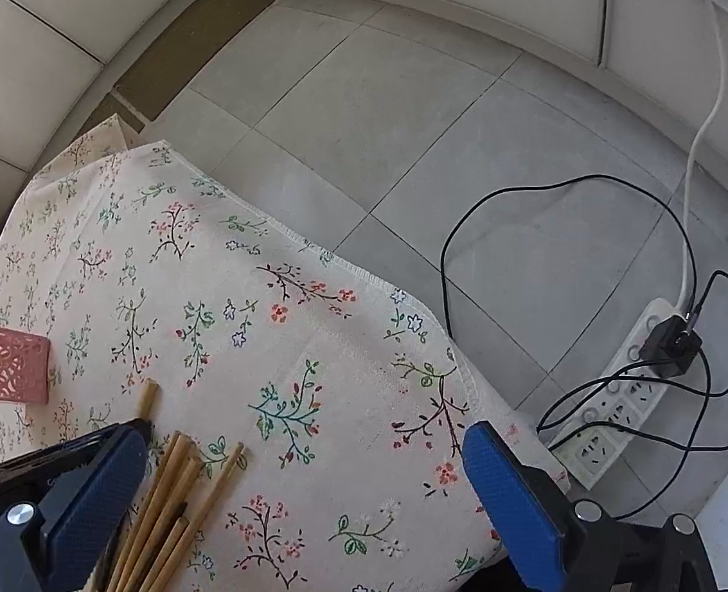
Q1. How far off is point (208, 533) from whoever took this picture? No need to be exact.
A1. 19 cm.

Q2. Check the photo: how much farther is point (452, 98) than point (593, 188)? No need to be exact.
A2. 10 cm.

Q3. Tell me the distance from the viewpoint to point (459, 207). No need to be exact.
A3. 48 cm.

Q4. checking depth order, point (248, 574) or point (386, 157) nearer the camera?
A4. Point (248, 574).

